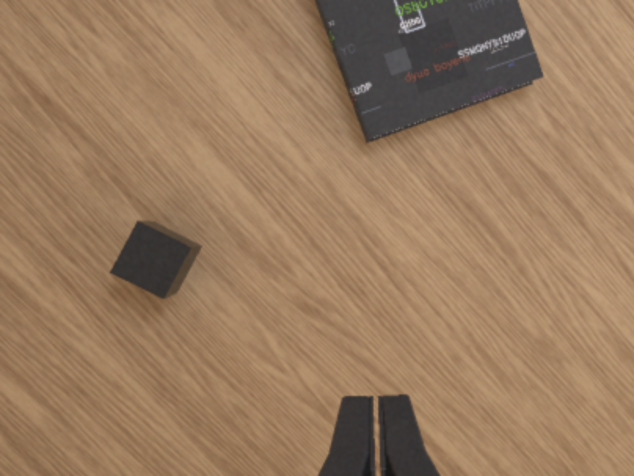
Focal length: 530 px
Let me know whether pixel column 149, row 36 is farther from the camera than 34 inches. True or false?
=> False
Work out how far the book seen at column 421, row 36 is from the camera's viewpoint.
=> The camera is 15.0 inches from the book seen at column 421, row 36.
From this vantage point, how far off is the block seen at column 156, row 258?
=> Roughly 14.3 inches.
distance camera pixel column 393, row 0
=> The depth is 15.0 inches.
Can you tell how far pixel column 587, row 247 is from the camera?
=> Close to 16.0 inches.
